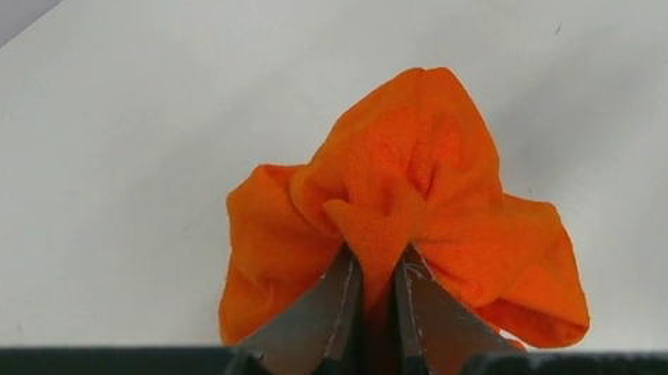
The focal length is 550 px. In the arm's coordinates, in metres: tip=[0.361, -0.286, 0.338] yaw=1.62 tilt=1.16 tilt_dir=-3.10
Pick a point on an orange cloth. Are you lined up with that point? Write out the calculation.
Orange cloth: pixel (402, 172)
Spot straight below the gripper: (378, 251)
Error right in the image ≈ 0.007 m
Error up in the image ≈ 0.021 m
Image right, in the arm's axes = (cos(yaw), sin(yaw)) = (cos(1.62), sin(1.62)) = (-0.049, 0.999)
Image up, in the arm's axes = (-sin(yaw), cos(yaw)) = (-0.999, -0.049)
Move = error right × image right + error up × image up = 0.007 × (-0.049, 0.999) + 0.021 × (-0.999, -0.049) = (-0.021, 0.006) m
Goal = tip + move = (0.361, -0.286) + (-0.021, 0.006) = (0.340, -0.280) m
Length of the move = √((-0.021)² + 0.006²) = 0.022 m
Lined up (within 0.02 m)? 0.022 ≥ 0.02, so no
